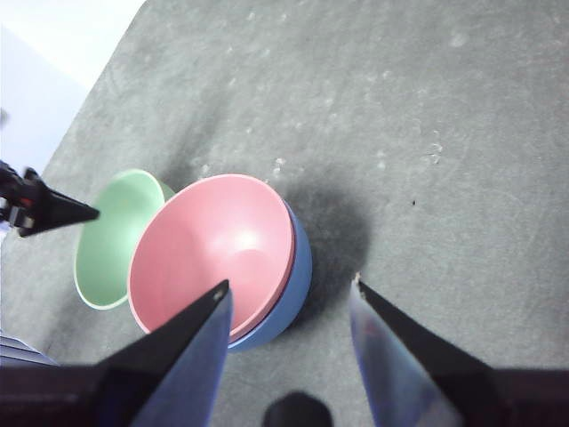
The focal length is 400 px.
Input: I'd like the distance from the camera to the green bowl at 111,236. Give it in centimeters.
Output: Roughly 48.1 centimeters
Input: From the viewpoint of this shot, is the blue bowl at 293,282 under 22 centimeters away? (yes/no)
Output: No
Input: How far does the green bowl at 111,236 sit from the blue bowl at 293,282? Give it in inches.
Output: Roughly 10.9 inches
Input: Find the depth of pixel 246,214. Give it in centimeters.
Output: Roughly 38.8 centimeters
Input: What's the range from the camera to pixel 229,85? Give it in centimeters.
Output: Roughly 59.3 centimeters
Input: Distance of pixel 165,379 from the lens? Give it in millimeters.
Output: Roughly 77 millimeters
